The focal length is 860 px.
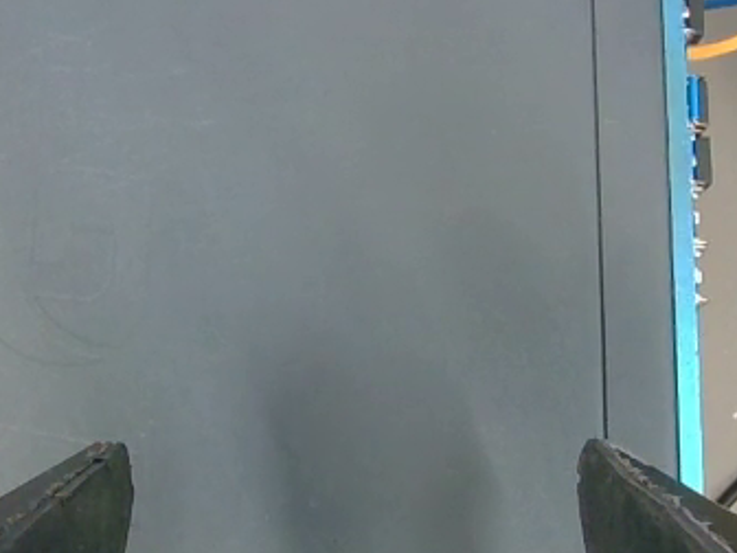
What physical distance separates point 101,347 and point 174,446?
29 millimetres

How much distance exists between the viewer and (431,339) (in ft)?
0.632

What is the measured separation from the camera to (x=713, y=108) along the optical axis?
0.510m

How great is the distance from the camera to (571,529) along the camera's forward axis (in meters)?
0.182

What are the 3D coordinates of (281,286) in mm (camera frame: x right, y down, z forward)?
(-20, 3, 198)

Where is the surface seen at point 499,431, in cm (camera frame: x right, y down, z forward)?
(2.9, 3.4, 18.7)

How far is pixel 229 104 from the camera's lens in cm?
20.8

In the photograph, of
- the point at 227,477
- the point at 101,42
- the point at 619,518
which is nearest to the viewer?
the point at 619,518

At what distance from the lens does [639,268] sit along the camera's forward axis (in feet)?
0.633

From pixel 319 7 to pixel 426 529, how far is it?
4.92 inches

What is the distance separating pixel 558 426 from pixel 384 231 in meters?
0.059

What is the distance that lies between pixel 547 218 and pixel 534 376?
1.42 inches

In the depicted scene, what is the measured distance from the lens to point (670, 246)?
0.194 metres

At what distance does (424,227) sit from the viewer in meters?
0.198

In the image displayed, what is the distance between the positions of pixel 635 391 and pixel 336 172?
8.3 centimetres

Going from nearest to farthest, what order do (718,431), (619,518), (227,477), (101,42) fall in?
1. (619,518)
2. (227,477)
3. (101,42)
4. (718,431)

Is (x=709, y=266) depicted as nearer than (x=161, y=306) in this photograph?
No

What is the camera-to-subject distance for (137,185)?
0.205m

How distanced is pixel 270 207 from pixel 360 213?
0.069 feet

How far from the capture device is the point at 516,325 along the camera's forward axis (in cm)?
19.2

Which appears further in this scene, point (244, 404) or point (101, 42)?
point (101, 42)

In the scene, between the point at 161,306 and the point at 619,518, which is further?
the point at 161,306

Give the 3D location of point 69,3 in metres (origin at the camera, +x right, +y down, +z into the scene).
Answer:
(-0.074, -0.067, 0.216)
